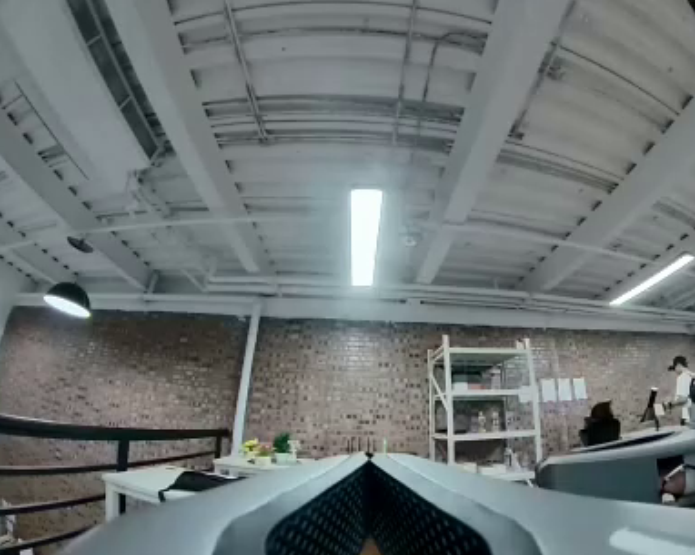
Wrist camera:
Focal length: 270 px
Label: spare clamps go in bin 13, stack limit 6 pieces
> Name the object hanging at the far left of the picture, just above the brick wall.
A black dome lamp
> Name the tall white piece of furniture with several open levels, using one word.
Shelf
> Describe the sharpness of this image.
Slightly soft and grainy
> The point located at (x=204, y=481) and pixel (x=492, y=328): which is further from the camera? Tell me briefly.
Pixel (x=492, y=328) is further away.
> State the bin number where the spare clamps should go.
The spare clamps should go in bin 13.
